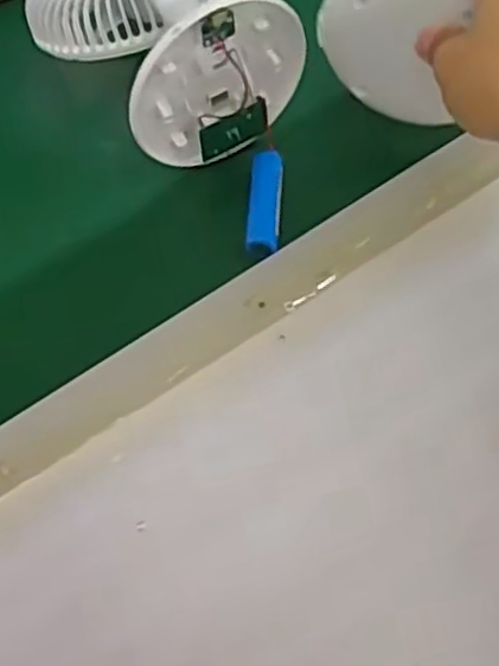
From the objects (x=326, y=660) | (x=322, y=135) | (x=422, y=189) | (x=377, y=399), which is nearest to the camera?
(x=326, y=660)

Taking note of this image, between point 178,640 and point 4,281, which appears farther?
point 4,281

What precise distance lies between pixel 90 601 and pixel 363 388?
166 mm

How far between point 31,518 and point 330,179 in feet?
0.98

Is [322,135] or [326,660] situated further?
[322,135]

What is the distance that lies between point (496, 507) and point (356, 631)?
0.09 metres

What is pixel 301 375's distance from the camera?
0.41 m

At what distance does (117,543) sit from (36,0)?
1.175ft

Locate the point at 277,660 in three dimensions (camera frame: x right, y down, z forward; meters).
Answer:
(0.012, 0.143, 0.341)

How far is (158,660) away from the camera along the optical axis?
34.5cm

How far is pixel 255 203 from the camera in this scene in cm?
46.6

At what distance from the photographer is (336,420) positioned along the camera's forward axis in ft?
1.30

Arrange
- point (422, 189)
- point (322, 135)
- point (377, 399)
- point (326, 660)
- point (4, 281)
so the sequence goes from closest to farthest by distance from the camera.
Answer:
point (326, 660)
point (377, 399)
point (422, 189)
point (322, 135)
point (4, 281)

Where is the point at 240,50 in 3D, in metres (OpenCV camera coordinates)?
(-0.005, -0.156, 0.448)

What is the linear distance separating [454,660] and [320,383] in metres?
0.14

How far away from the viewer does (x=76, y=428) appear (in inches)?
15.80

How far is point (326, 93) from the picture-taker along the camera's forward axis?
1.679ft

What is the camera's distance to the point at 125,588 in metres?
0.36

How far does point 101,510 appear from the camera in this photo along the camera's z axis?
0.37m

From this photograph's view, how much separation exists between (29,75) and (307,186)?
0.23 m

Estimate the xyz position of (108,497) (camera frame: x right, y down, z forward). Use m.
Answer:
(-0.067, 0.078, 0.376)

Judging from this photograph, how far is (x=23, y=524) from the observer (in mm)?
364

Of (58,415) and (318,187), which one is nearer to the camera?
(58,415)
